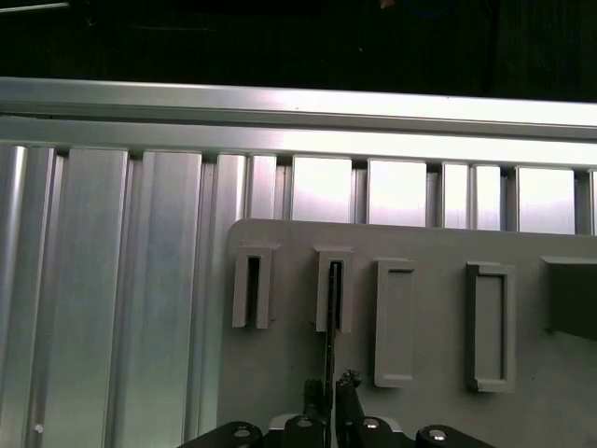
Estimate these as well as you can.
(1) The spot at pixel (155, 313) is how far from the camera? Give it in centimeters. Answer in JSON.
Solution: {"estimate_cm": 18.6}
(2) distance camera the spot at pixel (368, 316)
Give it in centimeters. Answer in JSON.
Solution: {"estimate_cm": 18.1}
(3) What's the depth of the spot at pixel (264, 320) in this frame? Give it in centimeters. Answer in JSON.
Solution: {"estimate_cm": 15.9}
(4) Say the depth of the spot at pixel (483, 231). Give it in centimeters. Answer in JSON.
Solution: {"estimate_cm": 18.7}
(5) Find the depth of the spot at pixel (26, 111). Give it in centimeters. Answer in JSON.
Solution: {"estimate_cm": 19.3}
(6) Say the depth of the spot at pixel (440, 368). Give it in centimeters. Answer in JSON.
Solution: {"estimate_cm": 18.1}
(7) Estimate how far the spot at pixel (264, 320) lies from the spot at pixel (368, 316) in the physical scene. Give it in centimeters. Answer in JSON.
Solution: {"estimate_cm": 5.4}
(8) The spot at pixel (569, 217) — depth? Give it in centimeters. Answer in JSON.
Solution: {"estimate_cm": 19.3}
